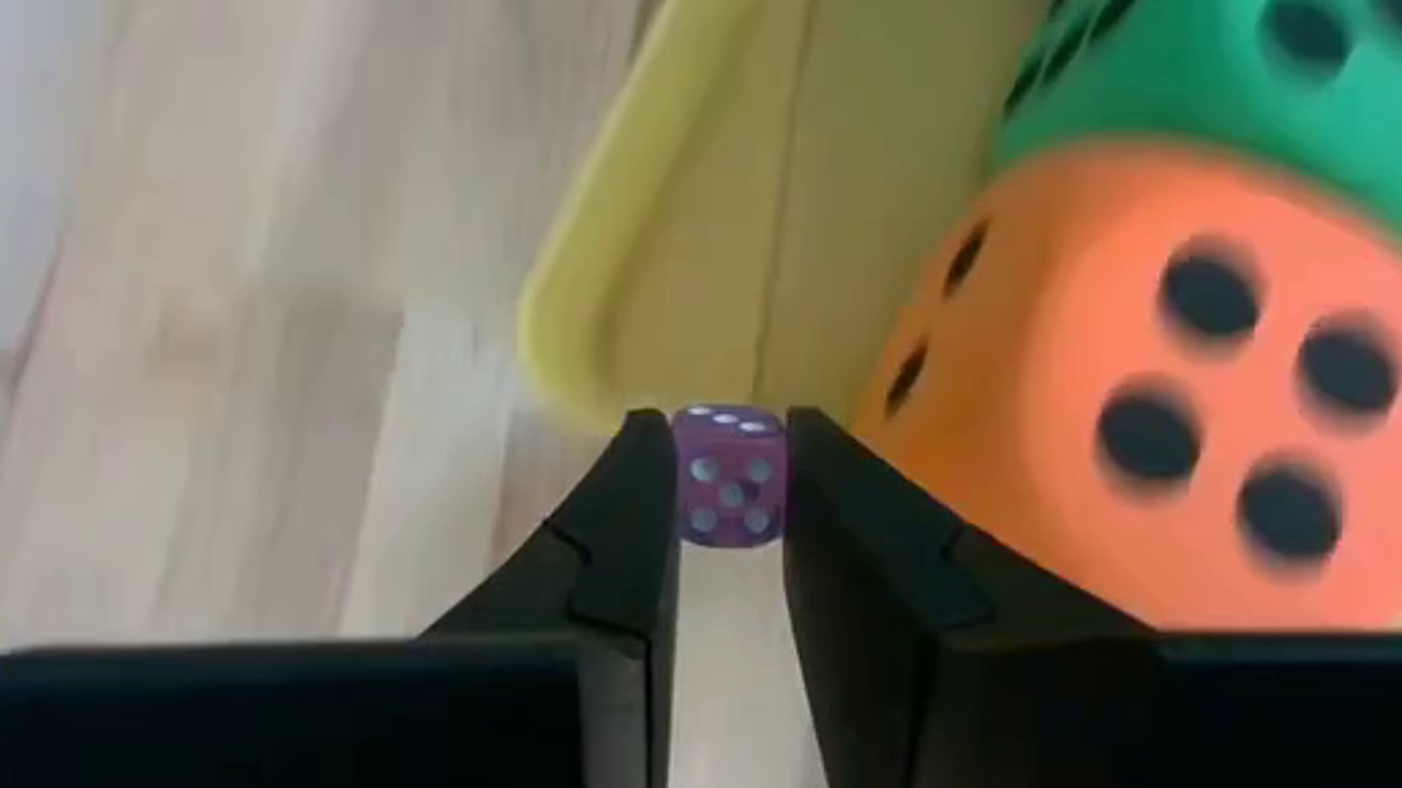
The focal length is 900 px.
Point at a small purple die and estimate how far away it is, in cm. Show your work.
Position in the image: (726, 481)
Edge pixels: (729, 404), (729, 546)
Size in pixels = 546 − 404 = 142 px
Real size ≈ 1.7 cm
Distance = focal length × real size / size in pixels = 900 × 1.7 / 142 = 10.8 cm
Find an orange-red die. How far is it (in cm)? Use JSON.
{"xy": [1185, 383], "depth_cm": 14.1}
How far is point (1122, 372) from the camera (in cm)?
14.1
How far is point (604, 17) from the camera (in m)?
0.235
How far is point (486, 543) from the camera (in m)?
0.213
